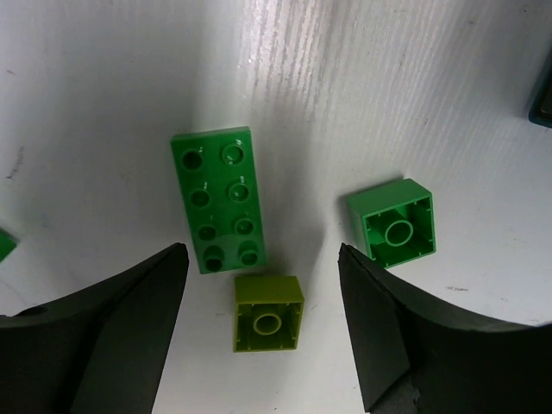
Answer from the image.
If the picture were rotated 90 degrees to the right, would the green brick at pixel (392, 215) sit below or above the small dark green lego at pixel (213, 161)? Below.
In image coordinates where x increases rightward, what sign, positive or negative, does the horizontal displacement from the small dark green lego at pixel (213, 161) to the green brick at pixel (392, 215) have? Positive.
